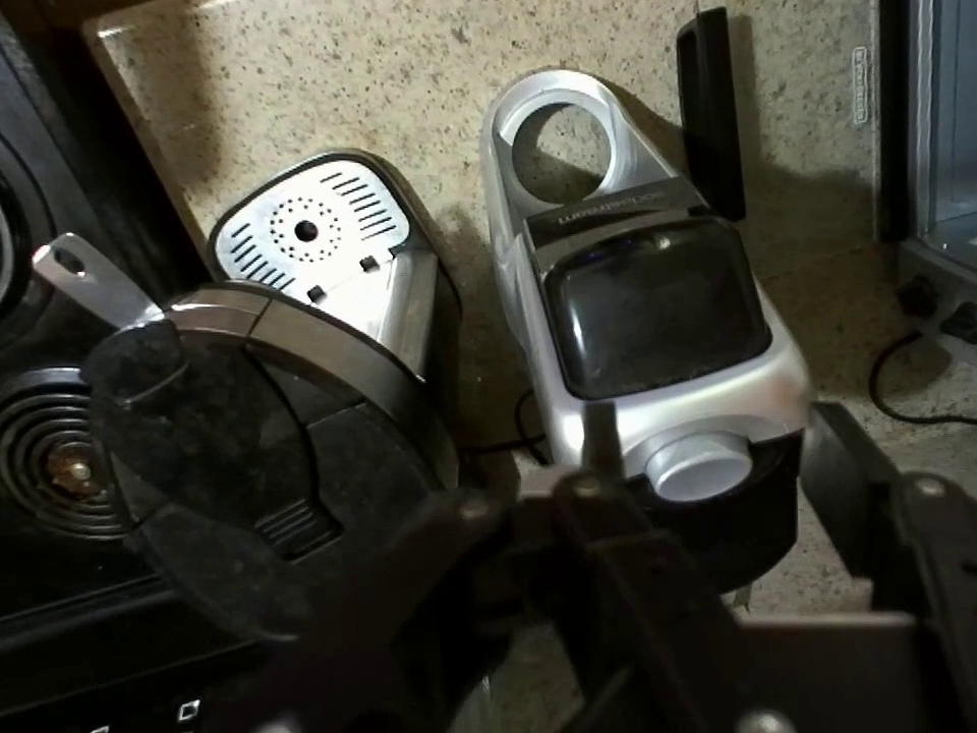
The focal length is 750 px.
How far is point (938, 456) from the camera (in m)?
0.826
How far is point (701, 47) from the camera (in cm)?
56.9
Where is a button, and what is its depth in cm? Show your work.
Pixel: (698, 466)
Edges: (649, 479), (748, 454)
Size in the image = √((748 - 649)² + (479 - 454)²) = 102 px
Actual size ≈ 3.8 cm
Distance from the camera = focal length × actual size / size in the image = 750 × 3.8 / 102 = 27.9 cm
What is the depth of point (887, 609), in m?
0.125
